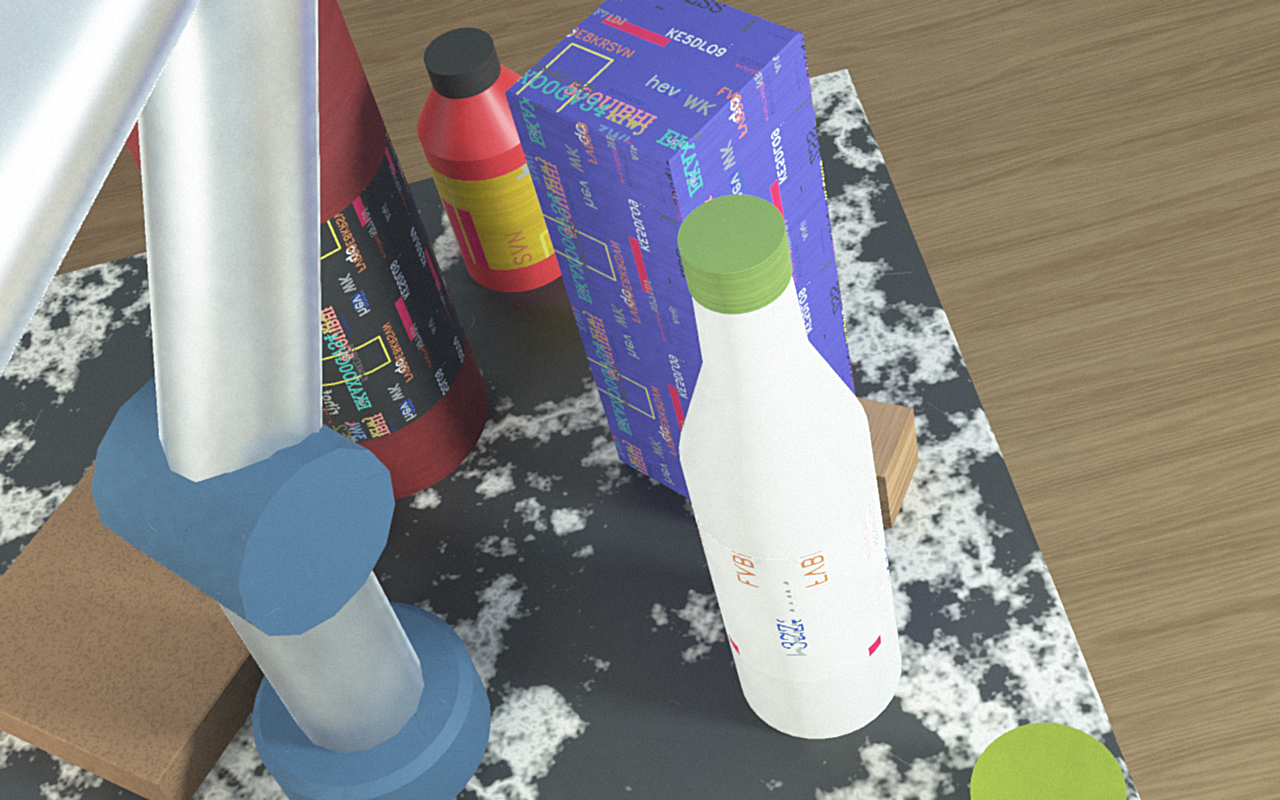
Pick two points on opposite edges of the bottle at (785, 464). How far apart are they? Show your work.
True size ≈ 5.8 cm
Endpoints: (686, 479), (871, 452)
Size in pixels = √((871 - 686)² + (479 - 452)²) = 187 px
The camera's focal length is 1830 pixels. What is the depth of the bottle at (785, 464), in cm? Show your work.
Depth = focal length · true size / size in pixels = 1830 · 5.8 / 187 = 56.8 cm
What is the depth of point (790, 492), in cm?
55.1
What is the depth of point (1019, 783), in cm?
60.2
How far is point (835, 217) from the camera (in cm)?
82.5
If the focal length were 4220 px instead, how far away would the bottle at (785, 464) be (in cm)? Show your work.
Depth = focal length · true size / size in pixels = 4220 · 5.8 / 187 = 130.9 cm
